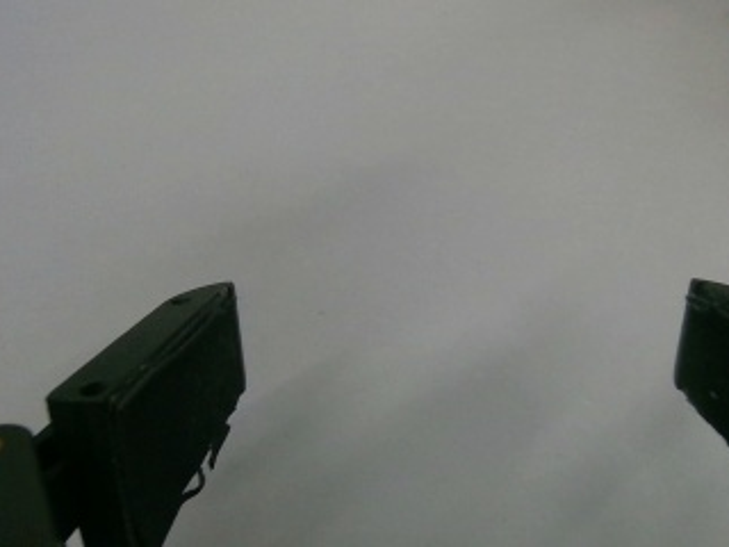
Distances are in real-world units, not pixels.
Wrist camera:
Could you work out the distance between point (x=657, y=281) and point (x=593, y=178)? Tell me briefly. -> Around 43 mm.
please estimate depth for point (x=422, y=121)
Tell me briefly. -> Maybe 179 mm.
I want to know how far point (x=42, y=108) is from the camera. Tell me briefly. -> Close to 183 mm.
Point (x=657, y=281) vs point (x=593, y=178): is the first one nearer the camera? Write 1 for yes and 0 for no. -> 1
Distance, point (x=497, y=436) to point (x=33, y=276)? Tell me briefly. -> ~132 mm
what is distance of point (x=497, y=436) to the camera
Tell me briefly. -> Around 117 mm.
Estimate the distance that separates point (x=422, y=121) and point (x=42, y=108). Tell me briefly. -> My estimate is 134 mm.
